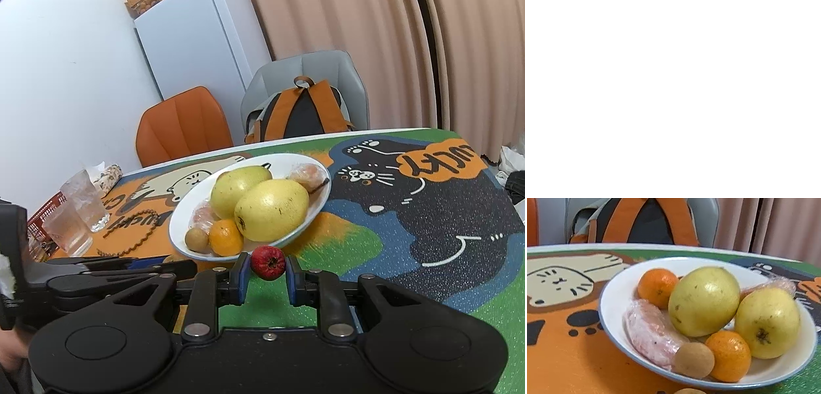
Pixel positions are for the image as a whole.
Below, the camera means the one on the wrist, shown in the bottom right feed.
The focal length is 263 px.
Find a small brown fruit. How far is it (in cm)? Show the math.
Position in the image: (694, 360)
Edge pixels: (674, 355), (714, 364)
Size in the image = sqrt((714 - 674)**2 + (364 - 355)**2) = 41 px
Real size ~ 2.9 cm
Distance = focal length * real size / size in the image = 263 * 2.9 / 41 = 18.6 cm
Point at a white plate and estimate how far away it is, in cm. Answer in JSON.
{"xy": [796, 361], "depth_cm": 19.9}
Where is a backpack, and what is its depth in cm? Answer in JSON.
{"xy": [641, 218], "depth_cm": 64.6}
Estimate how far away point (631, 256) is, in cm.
40.2
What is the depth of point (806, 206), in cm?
145.4
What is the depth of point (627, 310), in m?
0.235
